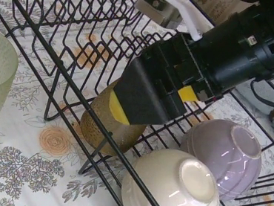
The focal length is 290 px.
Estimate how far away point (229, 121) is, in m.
0.391
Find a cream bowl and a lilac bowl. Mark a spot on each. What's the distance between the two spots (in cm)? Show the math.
Cream bowl: at (170, 196), depth ≈ 28.6 cm
Lilac bowl: at (221, 157), depth ≈ 36.3 cm
Difference in the image plane ≈ 8.5 cm
Depth difference = 36.3 - 28.6 = 7.7 cm
Straight-line distance = √(difference in the image plane² + depth difference²) = √(8.5² + 7.7²) = 11.5 cm
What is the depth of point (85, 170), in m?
0.343
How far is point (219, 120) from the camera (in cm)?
39.6
